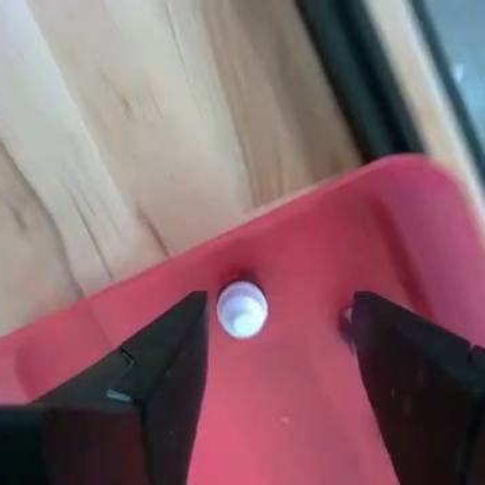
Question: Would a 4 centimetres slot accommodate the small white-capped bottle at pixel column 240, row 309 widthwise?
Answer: Yes.

